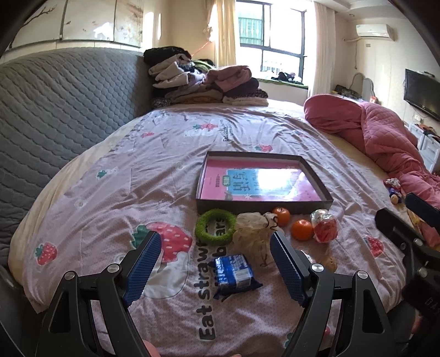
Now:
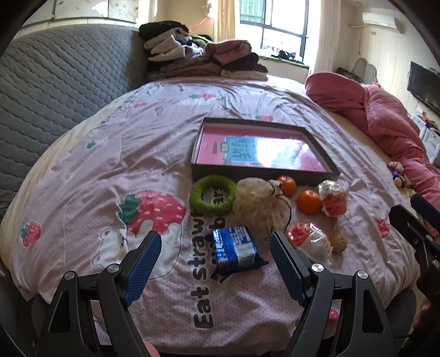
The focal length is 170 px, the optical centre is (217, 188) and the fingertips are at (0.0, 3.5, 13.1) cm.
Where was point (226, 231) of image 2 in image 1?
[227, 259]
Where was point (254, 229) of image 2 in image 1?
[250, 257]
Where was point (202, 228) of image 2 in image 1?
[206, 256]
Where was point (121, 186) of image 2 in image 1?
[133, 217]
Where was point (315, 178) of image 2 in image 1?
[309, 206]
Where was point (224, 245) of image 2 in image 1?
[225, 271]
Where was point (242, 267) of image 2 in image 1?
[240, 288]
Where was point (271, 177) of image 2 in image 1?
[267, 210]
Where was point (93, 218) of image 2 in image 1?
[108, 244]
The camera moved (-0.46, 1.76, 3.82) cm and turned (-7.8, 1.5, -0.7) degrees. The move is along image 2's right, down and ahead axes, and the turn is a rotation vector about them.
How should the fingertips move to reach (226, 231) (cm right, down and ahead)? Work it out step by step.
Match in image 1: (227, 259)
Lens distortion: small
Corrected for the turn = (227, 259) rotated by (7.8, -1.5, 0.7) degrees = (221, 233)
Disparity in x = 221 − 226 = -5 px, too small to triangulate
Estimated depth ≈ 20.9 cm
Right of the camera ≈ 1.2 cm
Down from the camera ≈ 5.5 cm
Offset = (right, down, depth) − fingertips = (1.2, 5.5, 20.9) − (0.0, 3.5, 13.1) = (1.2, 2.0, 7.8) cm
Would closing now pinch that exact spot? no
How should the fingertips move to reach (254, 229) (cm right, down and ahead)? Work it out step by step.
Match in image 1: (250, 257)
Lens distortion: too large to triangulate
Estimated depth ≈ 21.4 cm
Right of the camera ≈ 4.8 cm
Down from the camera ≈ 5.4 cm
Offset = (right, down, depth) − fingertips = (4.8, 5.4, 21.4) − (0.0, 3.5, 13.1) = (4.8, 1.9, 8.3) cm
Would closing now pinch that exact spot? no
